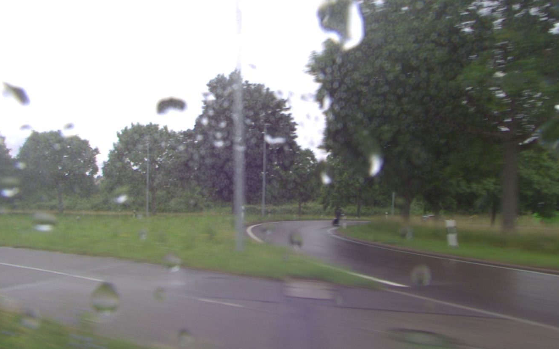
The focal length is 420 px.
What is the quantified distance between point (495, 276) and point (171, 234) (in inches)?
363

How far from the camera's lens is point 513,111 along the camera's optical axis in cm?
1762

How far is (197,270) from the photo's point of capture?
7651 millimetres

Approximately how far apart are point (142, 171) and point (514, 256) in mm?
46620

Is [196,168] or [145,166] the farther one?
[145,166]

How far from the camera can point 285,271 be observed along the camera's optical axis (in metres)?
7.90

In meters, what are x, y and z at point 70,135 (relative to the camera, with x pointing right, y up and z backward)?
(-25.47, 4.56, -49.35)

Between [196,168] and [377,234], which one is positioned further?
[196,168]

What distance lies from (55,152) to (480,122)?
48186mm

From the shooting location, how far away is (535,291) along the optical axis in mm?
8069

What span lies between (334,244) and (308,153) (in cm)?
5069

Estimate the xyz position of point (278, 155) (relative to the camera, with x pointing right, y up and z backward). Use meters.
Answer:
(-0.17, 1.84, -42.47)

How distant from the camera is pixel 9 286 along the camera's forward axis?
5976 mm

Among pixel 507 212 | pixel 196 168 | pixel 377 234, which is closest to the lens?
pixel 507 212

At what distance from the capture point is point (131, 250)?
364 inches

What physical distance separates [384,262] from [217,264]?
5543 mm

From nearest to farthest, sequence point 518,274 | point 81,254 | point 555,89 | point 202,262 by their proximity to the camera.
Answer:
point 202,262 < point 81,254 < point 518,274 < point 555,89

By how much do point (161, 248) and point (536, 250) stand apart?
12629 mm

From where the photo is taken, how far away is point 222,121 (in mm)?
40197

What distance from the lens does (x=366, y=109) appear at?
15.9 m

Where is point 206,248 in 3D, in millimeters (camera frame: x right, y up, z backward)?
(-1745, -1695, -9742)

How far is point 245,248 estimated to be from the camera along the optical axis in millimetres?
10321

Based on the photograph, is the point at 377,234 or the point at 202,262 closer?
the point at 202,262
